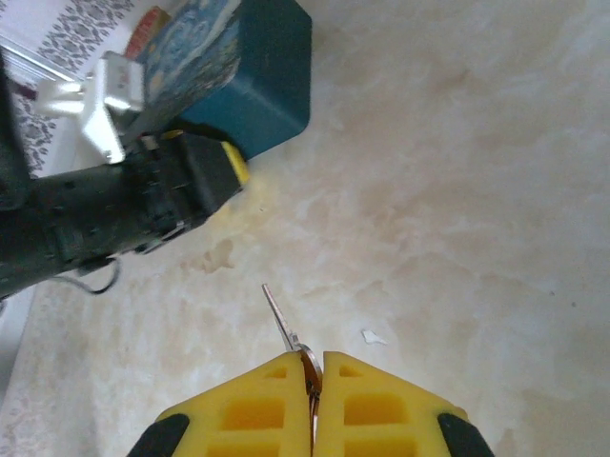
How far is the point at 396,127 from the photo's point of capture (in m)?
0.23

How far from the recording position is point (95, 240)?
21.1cm

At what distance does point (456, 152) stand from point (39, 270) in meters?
0.23

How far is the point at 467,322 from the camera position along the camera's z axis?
0.567 ft

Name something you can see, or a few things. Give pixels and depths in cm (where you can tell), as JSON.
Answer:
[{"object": "key", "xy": [282, 319]}, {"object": "white scrap", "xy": [372, 335], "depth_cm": 20.3}, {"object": "tin", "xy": [262, 81], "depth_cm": 24.8}]

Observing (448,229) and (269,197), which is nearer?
(448,229)

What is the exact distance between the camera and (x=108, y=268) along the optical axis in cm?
46.3

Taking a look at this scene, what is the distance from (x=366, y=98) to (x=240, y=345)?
0.637 feet

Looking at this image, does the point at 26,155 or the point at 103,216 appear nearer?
the point at 26,155

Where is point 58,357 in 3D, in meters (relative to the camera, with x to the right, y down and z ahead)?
(-0.325, 0.165, 0.488)

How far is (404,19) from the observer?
0.25 meters

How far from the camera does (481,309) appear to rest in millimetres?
171

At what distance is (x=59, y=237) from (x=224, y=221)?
0.14m

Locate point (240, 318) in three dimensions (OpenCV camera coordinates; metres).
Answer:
(-0.048, 0.063, 0.276)

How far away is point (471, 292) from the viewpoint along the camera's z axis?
17.6 cm

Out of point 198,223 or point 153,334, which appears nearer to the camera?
point 198,223

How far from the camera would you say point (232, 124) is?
0.899ft

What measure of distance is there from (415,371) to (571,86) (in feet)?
0.50
